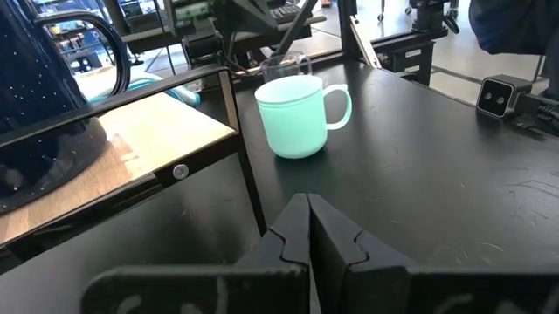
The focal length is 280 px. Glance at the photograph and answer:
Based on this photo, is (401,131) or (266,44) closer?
(401,131)

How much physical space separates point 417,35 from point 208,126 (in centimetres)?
78.2

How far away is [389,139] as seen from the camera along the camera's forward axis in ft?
1.230

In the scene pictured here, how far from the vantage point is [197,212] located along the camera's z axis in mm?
325

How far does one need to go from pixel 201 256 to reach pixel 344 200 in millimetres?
154

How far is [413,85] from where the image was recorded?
19.90 inches

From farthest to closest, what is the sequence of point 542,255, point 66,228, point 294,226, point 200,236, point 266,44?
point 266,44, point 200,236, point 542,255, point 66,228, point 294,226

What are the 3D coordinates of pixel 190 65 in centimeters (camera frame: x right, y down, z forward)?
(-21.8, -22.7, 67.6)

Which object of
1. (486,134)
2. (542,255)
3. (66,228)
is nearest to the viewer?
(66,228)

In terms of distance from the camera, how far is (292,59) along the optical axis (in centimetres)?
54.5

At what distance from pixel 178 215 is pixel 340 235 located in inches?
11.33

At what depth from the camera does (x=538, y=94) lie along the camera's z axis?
0.358m

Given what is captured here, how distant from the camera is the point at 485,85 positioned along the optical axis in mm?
373

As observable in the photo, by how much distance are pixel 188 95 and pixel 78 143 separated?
185 millimetres

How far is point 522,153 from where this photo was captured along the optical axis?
304mm

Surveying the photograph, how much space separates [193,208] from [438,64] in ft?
9.516

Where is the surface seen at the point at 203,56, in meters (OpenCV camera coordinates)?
(-0.182, -0.243, 0.658)

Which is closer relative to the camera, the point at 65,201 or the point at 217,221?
the point at 65,201

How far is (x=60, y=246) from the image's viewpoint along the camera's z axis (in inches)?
12.54

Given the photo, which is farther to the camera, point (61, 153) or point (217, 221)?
point (217, 221)

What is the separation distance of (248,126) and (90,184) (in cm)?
36.9

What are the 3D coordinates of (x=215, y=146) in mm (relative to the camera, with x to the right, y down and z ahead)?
(-34, -7, 143)

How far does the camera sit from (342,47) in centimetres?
73.1
